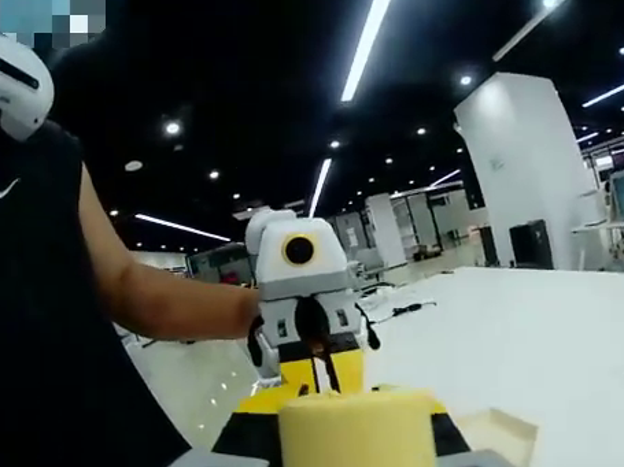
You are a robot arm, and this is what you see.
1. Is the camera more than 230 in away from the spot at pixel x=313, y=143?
No.
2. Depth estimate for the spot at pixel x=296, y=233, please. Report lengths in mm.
233 mm.
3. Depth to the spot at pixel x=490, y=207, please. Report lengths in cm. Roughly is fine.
304 cm.
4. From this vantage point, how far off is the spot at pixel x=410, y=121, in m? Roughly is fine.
3.69 m.
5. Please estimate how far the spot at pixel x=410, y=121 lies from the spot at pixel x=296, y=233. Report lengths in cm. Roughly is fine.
405 cm.
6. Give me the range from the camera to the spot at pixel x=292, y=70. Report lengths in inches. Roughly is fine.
97 in.
